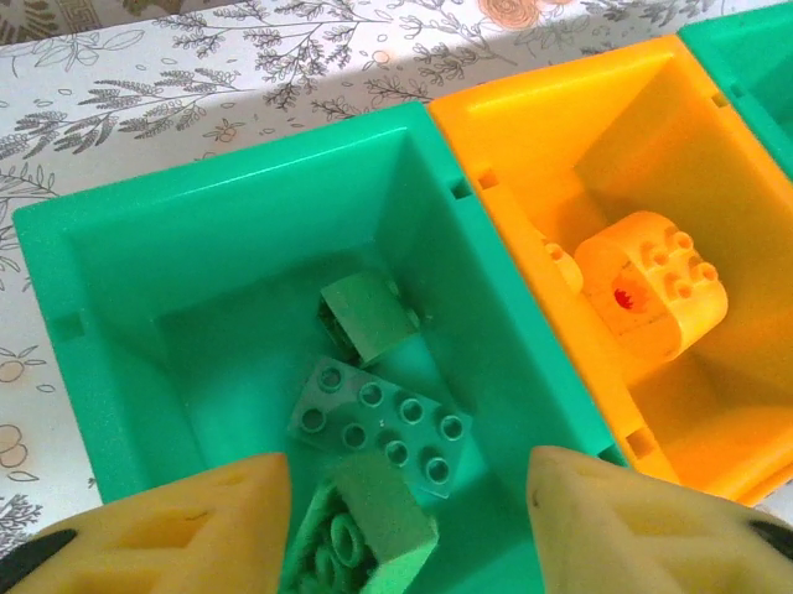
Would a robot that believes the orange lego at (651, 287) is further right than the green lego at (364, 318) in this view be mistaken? No
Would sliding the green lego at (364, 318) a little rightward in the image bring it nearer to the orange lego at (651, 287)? Yes
